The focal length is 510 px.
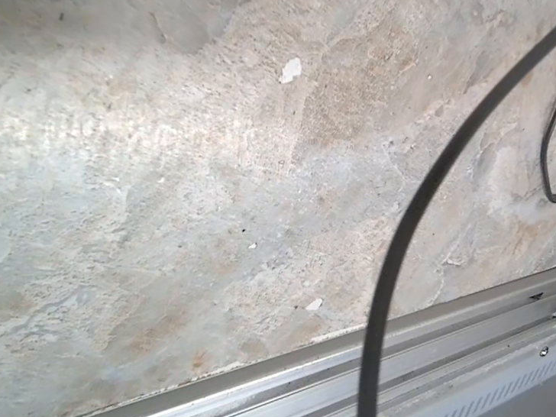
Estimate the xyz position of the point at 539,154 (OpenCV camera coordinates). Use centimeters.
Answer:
(15.5, -2.9, 28.2)

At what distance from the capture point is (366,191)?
223 mm

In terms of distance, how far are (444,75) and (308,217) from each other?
0.081m

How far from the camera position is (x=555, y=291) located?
0.390 m

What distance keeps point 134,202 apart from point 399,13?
111 mm

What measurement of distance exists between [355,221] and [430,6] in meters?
0.090

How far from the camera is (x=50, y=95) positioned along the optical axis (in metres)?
0.144

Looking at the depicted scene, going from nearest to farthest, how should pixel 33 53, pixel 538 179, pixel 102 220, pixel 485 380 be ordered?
pixel 33 53 → pixel 102 220 → pixel 538 179 → pixel 485 380

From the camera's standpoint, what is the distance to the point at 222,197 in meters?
0.187

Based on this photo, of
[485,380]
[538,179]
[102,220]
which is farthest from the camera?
[485,380]

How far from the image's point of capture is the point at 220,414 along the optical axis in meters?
0.245

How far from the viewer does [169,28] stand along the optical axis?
0.149 m

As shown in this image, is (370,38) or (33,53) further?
(370,38)

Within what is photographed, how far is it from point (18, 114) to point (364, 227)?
143mm

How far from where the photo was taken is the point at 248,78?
16.9 cm

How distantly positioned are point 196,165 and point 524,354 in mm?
362

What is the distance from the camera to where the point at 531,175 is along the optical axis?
0.289 m

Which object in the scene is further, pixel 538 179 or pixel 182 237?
pixel 538 179

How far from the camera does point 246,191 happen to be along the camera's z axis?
0.624 ft

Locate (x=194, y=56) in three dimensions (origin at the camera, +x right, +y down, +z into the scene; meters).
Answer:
(-0.024, -0.042, 0.157)

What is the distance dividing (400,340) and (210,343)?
126 mm

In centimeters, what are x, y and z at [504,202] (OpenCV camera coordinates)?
(13.5, -0.3, 28.7)
